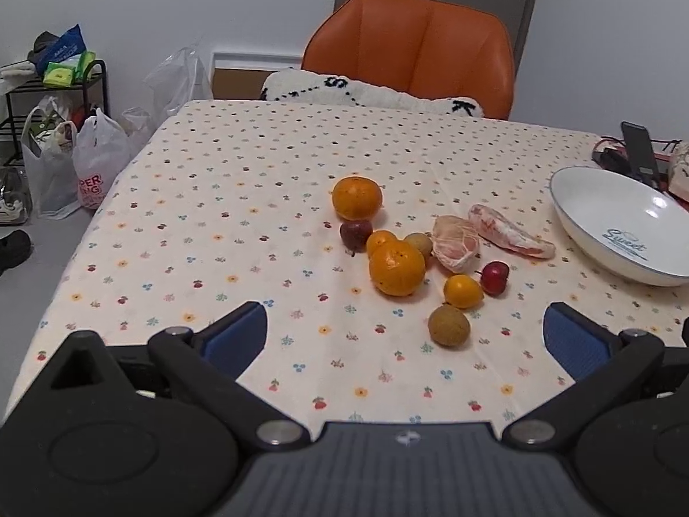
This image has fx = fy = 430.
A card covers exactly one half of the image, right or left. Which half must it be if the brown kiwi seen at (449, 325) is showing?
left

If the camera pans left, does the red apple leave the frame earlier or later than whatever is at the centre right now?
earlier

Scanning the photo from its left edge to its right, does the centre come before or after the red apple?
before

Looking at a transparency of this image from its reverse side, is the brown kiwi seen at (449, 325) to the right or left?
left

